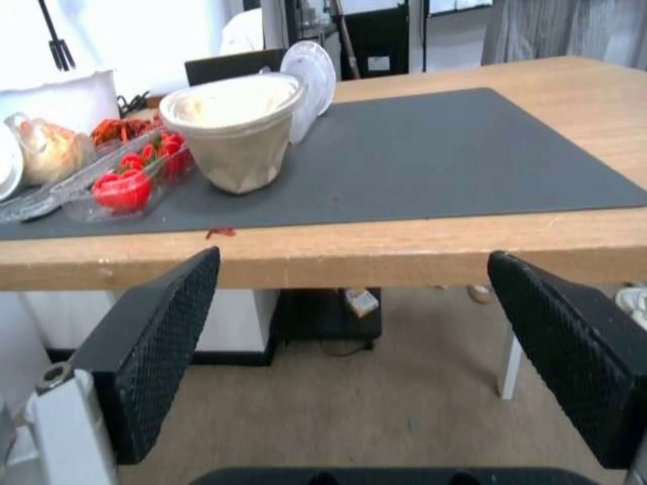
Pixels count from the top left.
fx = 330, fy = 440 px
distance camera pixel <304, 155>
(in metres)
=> 0.386 meters.
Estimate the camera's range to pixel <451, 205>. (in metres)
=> 0.247 meters.
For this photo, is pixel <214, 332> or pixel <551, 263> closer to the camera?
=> Pixel <551, 263>.
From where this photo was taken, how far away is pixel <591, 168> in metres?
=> 0.258 meters.
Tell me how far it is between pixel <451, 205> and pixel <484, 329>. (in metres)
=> 1.100 meters.
